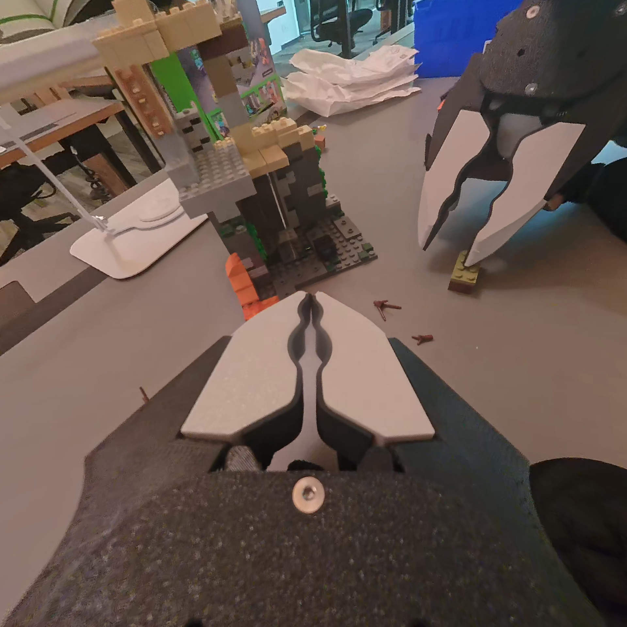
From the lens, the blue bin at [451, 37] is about 17.2 inches away.
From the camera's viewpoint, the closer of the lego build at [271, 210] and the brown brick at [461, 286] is the brown brick.
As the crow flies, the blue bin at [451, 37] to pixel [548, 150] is 18.4 inches.
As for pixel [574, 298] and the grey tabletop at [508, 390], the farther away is pixel [574, 298].
